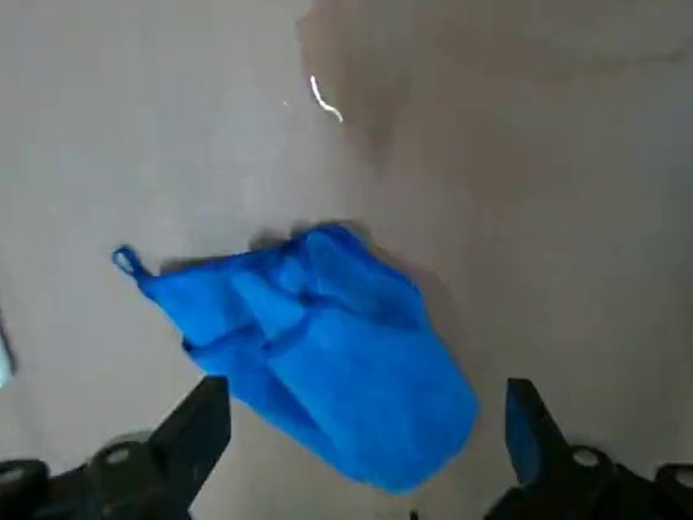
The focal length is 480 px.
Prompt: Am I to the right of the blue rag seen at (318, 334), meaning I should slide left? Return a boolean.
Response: True

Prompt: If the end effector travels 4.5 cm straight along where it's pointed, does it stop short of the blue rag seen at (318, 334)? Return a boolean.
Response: True

